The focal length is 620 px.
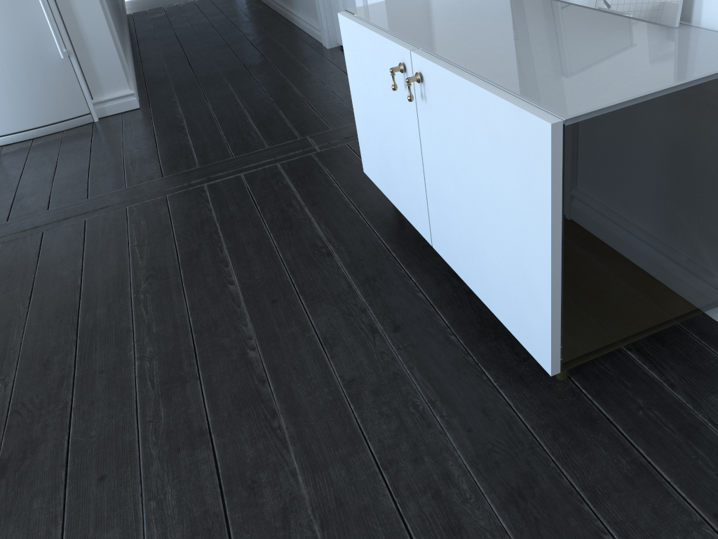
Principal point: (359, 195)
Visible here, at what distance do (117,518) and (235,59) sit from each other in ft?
12.0

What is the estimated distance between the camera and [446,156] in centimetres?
156

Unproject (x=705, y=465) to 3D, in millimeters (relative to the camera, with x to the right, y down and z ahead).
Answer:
(709, 552, 1264)

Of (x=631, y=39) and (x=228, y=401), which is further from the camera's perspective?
(x=631, y=39)

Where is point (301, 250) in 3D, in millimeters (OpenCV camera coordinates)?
(-203, 195, 2191)

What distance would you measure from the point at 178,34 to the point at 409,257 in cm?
432

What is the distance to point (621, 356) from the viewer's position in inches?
61.0

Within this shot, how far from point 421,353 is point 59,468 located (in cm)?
94

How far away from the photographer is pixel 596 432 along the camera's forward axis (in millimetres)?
1369

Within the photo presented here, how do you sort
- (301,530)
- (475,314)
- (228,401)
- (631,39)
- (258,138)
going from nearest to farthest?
(301,530) → (228,401) → (475,314) → (258,138) → (631,39)

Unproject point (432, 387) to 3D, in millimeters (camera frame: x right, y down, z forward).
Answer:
(186, 481, 1554)

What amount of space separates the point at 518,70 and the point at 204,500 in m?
6.77

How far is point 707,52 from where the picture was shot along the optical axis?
7.22 meters

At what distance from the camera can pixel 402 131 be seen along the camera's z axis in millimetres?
1824

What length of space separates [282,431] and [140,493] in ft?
1.13

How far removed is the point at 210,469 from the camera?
144cm

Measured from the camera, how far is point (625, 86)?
7.82 m

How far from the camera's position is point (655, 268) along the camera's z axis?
870 centimetres

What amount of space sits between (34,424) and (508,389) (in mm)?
1251

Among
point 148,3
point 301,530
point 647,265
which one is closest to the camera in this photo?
point 301,530

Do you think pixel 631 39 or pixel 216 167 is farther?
pixel 631 39

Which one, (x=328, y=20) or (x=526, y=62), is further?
(x=526, y=62)

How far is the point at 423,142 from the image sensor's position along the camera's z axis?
1.69 metres
